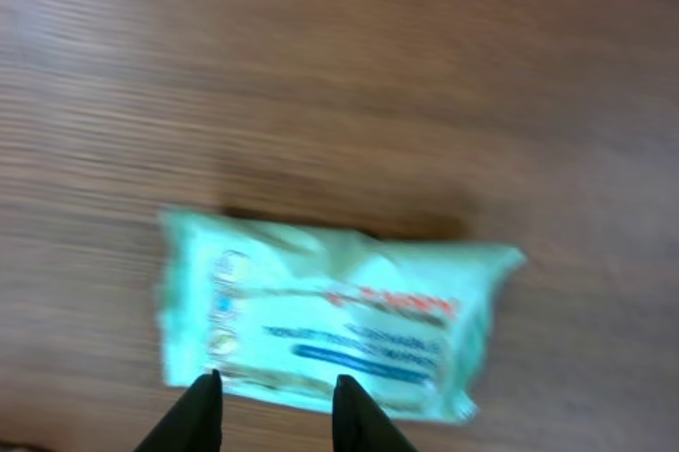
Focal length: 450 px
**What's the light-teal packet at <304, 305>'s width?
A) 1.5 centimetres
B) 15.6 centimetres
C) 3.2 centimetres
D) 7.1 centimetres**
D

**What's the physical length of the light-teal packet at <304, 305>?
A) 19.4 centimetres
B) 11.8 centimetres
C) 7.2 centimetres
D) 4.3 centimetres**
B

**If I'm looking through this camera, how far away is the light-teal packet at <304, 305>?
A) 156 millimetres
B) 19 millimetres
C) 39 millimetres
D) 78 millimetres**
A

